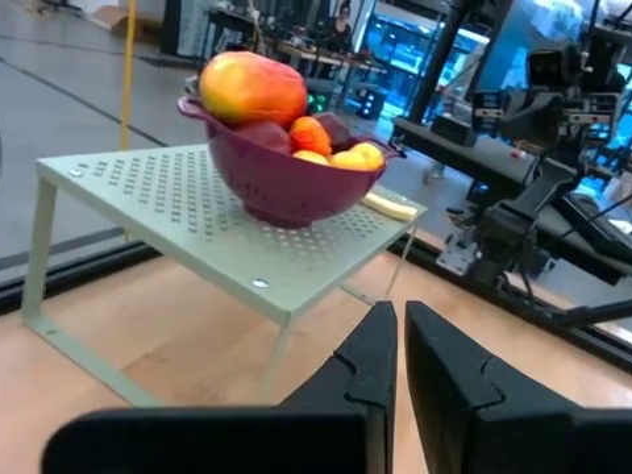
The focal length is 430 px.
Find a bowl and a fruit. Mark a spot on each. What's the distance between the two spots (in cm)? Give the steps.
Bowl: pixel (294, 191), depth ≈ 30.3 cm
Fruit: pixel (253, 90), depth ≈ 30.9 cm
Offset across the image ≈ 8.1 cm
Depth offset = 30.9 - 30.3 = 0.6 cm
Distance = sqrt(offset across the image^2 + depth offset^2) = sqrt(8.1^2 + 0.6^2) = 8.1 cm
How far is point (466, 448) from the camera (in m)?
0.062
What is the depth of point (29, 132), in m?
2.660
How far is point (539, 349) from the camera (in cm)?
62.8
